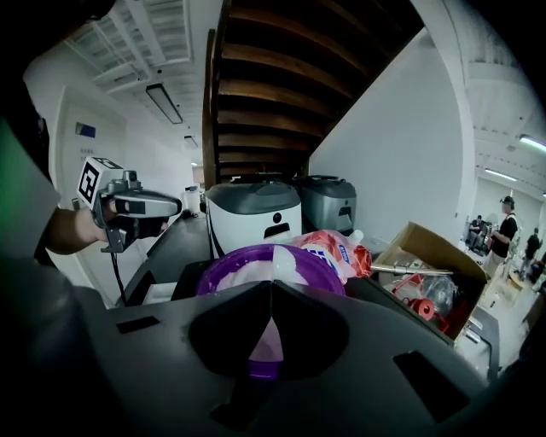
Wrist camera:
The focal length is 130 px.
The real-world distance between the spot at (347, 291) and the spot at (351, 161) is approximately 51.3 in.
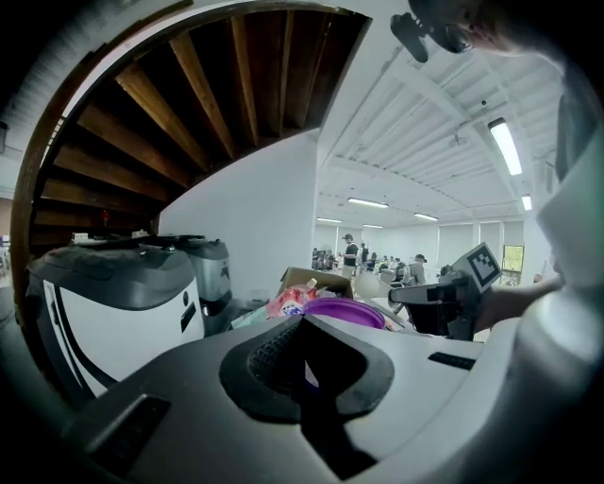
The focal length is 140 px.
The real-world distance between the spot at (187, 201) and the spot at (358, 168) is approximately 100.6 in.
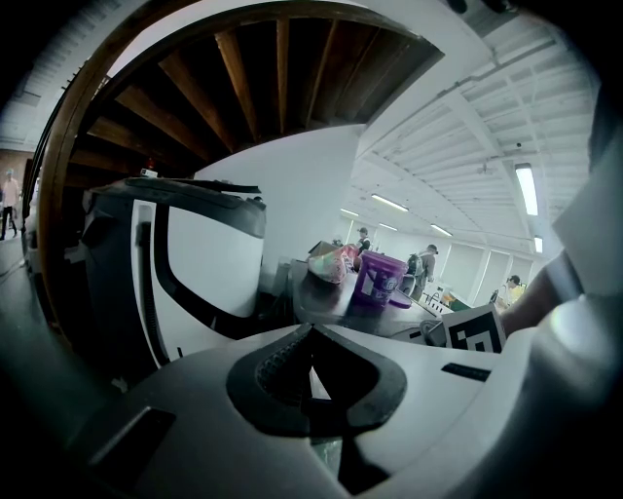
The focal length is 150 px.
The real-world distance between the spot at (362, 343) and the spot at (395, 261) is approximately 18.2 in.
